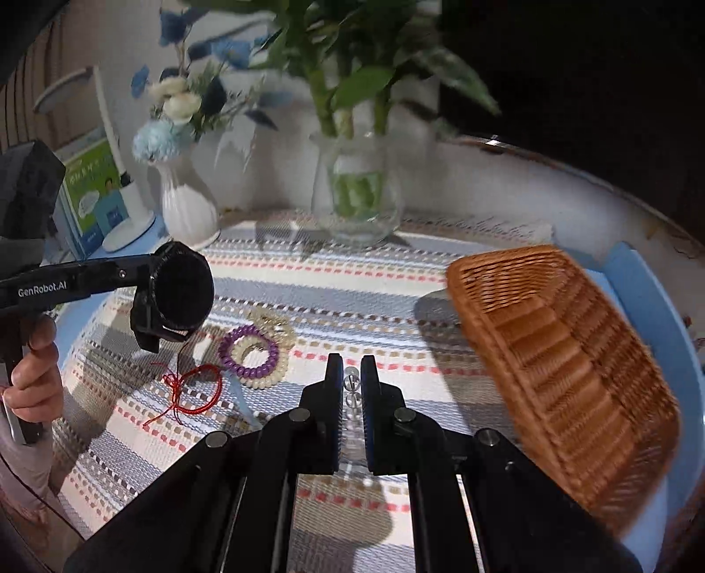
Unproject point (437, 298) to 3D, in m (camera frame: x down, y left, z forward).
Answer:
(0.004, -0.099, 0.300)

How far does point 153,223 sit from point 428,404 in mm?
670

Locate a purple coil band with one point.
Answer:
(249, 352)

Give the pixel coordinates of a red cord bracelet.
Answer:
(194,390)

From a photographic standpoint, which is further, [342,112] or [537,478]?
[342,112]

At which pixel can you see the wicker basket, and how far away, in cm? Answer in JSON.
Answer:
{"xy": [568, 352], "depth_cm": 21.7}

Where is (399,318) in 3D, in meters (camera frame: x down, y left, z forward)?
(0.025, -0.050, 0.281)

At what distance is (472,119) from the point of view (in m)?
0.218

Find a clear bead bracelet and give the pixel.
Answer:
(351, 383)

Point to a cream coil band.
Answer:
(264,374)

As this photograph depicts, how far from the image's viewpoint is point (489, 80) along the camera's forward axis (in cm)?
18.3

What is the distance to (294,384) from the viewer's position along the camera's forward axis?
0.231 m

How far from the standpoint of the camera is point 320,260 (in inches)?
14.08

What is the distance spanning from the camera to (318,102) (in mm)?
236

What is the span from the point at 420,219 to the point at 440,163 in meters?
0.100

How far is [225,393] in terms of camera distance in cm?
22.2

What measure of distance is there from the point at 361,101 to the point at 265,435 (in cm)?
22.7

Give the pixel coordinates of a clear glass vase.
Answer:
(357, 194)

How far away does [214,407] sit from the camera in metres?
0.210

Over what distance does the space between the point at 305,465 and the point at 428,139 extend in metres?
0.407

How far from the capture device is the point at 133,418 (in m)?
0.189

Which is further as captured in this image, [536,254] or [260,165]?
[260,165]

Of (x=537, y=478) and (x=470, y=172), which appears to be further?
(x=470, y=172)
